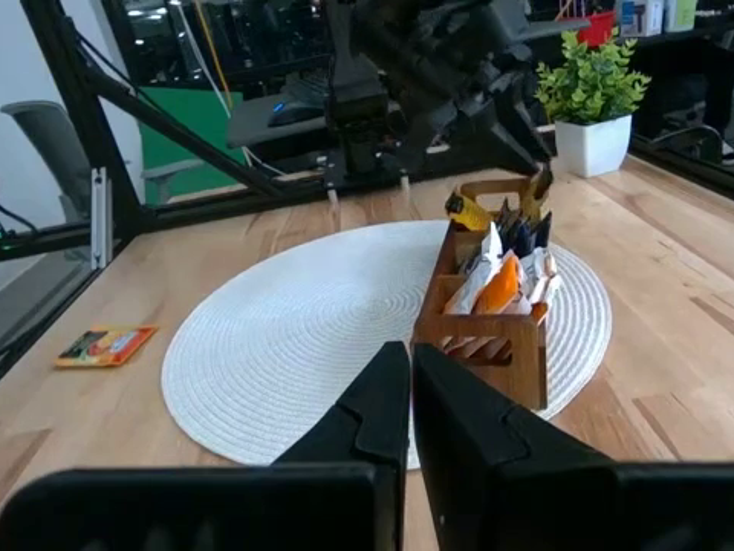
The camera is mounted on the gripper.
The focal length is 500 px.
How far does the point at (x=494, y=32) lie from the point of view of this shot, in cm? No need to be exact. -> That's 40 cm.
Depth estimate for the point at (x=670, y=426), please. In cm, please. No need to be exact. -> Approximately 27 cm.
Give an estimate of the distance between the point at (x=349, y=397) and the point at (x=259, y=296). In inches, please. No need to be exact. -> ~17 in
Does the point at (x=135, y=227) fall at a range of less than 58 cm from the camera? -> no
